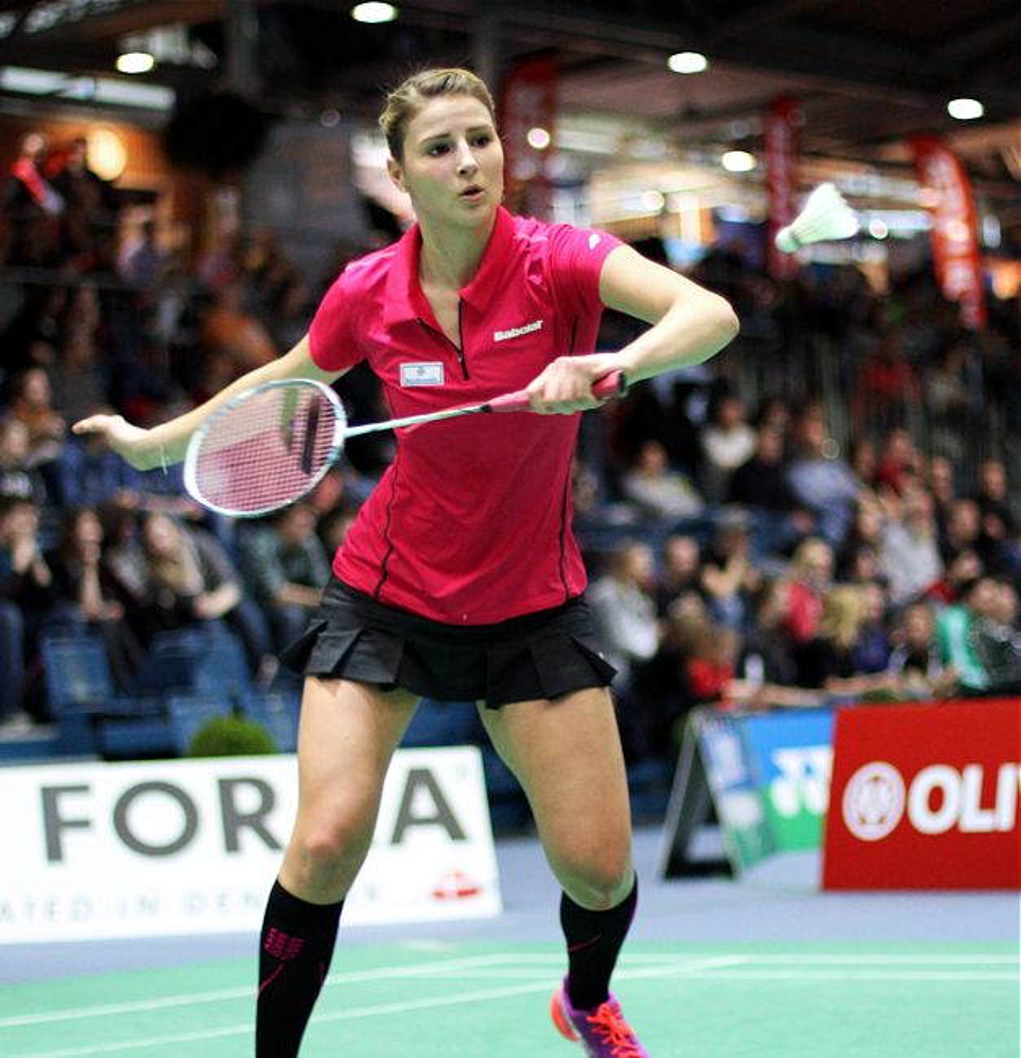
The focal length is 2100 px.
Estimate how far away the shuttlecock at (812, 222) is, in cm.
412.5
